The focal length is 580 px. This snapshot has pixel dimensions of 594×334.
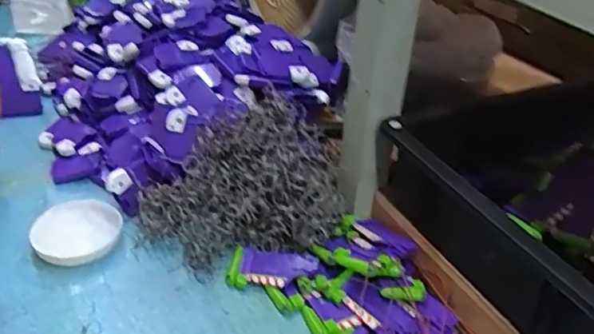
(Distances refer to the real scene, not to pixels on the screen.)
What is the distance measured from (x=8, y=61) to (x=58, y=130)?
0.696ft

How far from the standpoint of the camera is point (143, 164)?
2.240 ft

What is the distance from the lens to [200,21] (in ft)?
2.814

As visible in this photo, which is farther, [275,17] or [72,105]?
[275,17]

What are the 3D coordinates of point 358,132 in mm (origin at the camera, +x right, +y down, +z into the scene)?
(62, -35, 576)

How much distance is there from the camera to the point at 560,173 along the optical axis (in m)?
0.599

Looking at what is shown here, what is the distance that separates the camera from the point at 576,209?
56.4 centimetres

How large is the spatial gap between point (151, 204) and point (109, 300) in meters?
0.110

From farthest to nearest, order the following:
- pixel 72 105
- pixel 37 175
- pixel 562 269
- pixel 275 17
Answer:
1. pixel 275 17
2. pixel 72 105
3. pixel 37 175
4. pixel 562 269

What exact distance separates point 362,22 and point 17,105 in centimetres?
55.5

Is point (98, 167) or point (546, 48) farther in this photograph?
point (546, 48)

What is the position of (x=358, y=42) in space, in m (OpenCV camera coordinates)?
(0.058, -0.115, 0.536)

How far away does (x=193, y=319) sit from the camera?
555mm

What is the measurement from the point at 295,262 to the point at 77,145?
341 mm

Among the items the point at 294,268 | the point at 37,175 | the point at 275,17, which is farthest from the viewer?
the point at 275,17

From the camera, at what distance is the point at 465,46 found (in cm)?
70.7

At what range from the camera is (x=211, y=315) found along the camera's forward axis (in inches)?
22.02

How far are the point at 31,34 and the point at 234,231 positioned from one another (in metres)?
0.698

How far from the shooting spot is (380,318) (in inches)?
20.77

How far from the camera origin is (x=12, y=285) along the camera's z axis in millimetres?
576

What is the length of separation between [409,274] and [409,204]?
0.071 metres

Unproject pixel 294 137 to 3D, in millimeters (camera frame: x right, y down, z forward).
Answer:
(-3, -32, 627)

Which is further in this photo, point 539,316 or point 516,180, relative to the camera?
point 516,180
